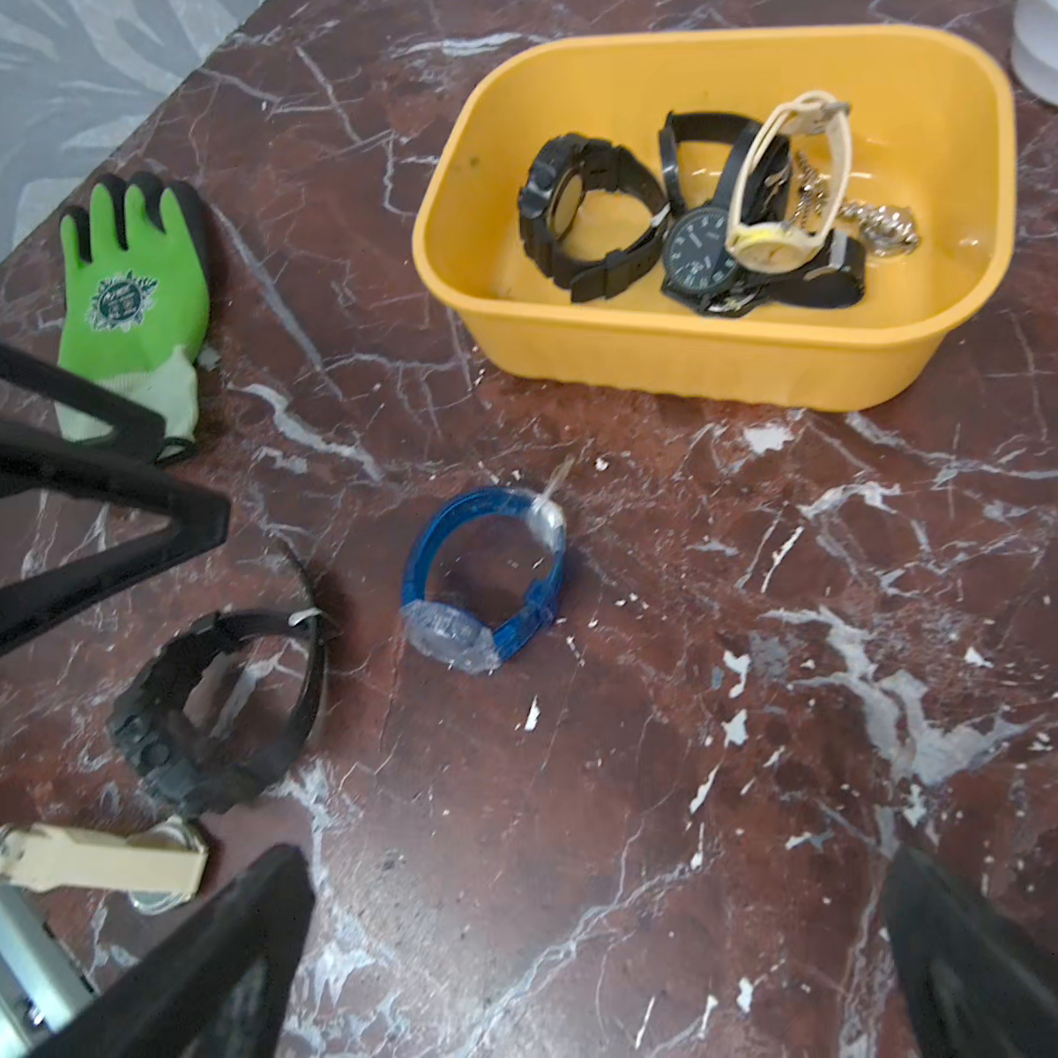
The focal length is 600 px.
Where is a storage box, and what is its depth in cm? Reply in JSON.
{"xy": [681, 356], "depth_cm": 25.2}
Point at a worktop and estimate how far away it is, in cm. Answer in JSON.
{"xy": [1048, 640], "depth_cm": 22.8}
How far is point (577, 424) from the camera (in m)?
0.300
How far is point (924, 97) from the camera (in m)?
0.276
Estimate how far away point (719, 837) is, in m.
0.223
